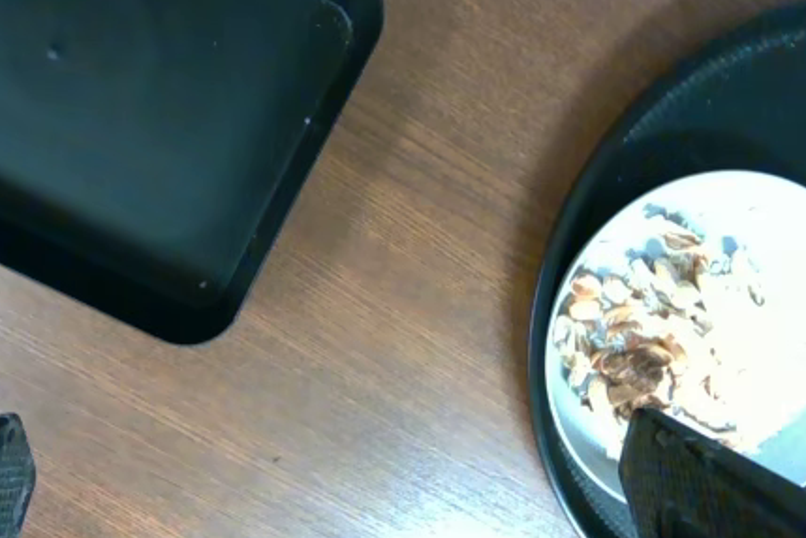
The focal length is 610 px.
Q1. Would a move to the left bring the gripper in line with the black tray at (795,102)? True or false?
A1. False.

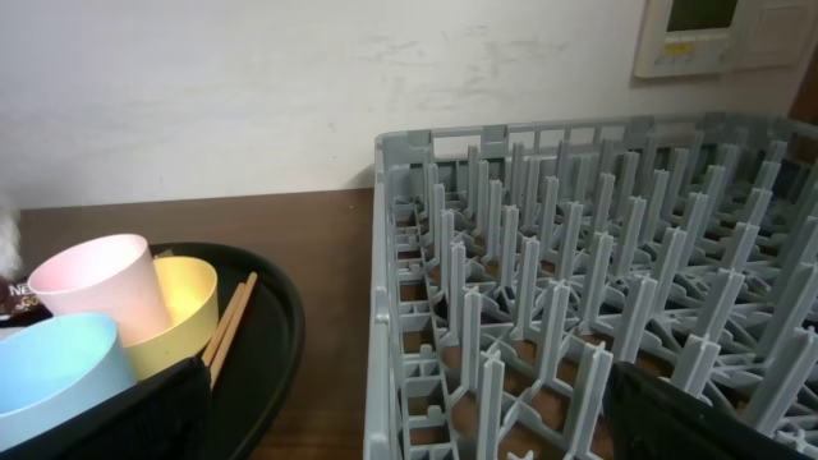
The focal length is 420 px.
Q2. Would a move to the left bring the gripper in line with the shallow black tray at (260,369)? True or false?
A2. True.

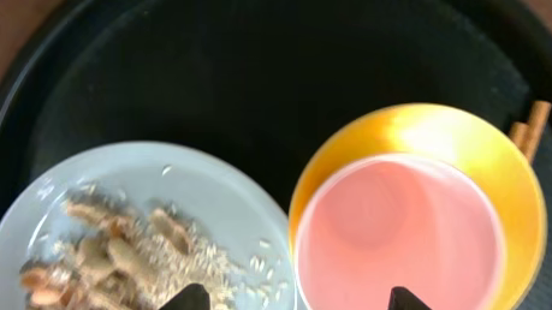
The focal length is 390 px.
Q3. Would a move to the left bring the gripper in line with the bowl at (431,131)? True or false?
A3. False.

